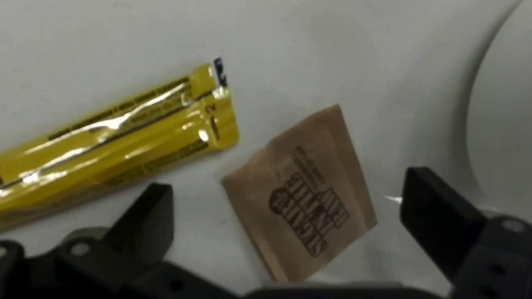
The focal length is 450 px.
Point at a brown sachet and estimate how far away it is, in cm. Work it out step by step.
Location: (296, 189)
Endpoints: (247, 231), (360, 167)
Apparent size = √((360 − 247)² + (231 − 167)²) = 130 px
Real size ≈ 5.0 cm
Distance = focal length × real size ÷ apparent size = 450 × 5.0 ÷ 130 = 17.3 cm
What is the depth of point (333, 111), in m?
0.162
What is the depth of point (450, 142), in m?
0.191
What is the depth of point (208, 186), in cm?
15.4
